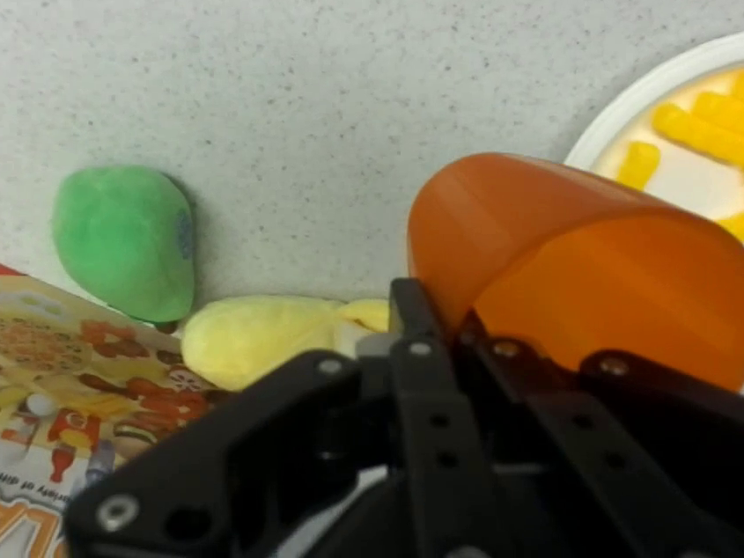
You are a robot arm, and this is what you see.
the green soft toy at [120, 216] grip opening: 6.1 cm.
the green soft toy at [120, 216] distance from the yellow soft toy at [249, 332]: 8.7 cm.
the green soft toy at [120, 216] distance to camera: 27.6 cm.
